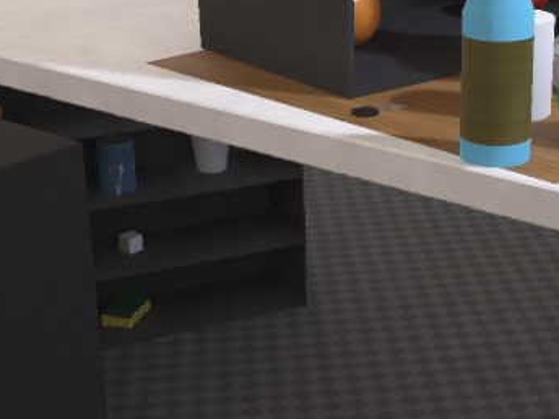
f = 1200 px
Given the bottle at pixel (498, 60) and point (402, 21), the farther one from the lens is point (402, 21).
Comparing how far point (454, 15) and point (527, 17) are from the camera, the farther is point (454, 15).
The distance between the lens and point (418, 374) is 2379 mm.
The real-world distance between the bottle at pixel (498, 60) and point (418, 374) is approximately 1675 mm.
